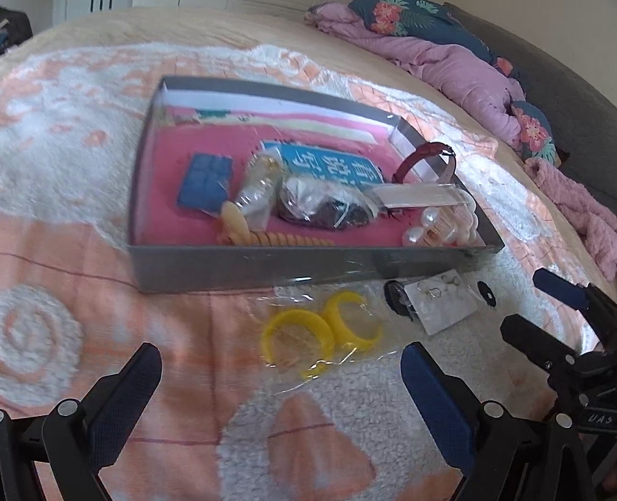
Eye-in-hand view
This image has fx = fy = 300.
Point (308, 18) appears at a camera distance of fifty inches.
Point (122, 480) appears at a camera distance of three inches.
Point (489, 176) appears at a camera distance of eighteen inches.
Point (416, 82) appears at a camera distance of thirty-eight inches.
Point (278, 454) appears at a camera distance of four inches.
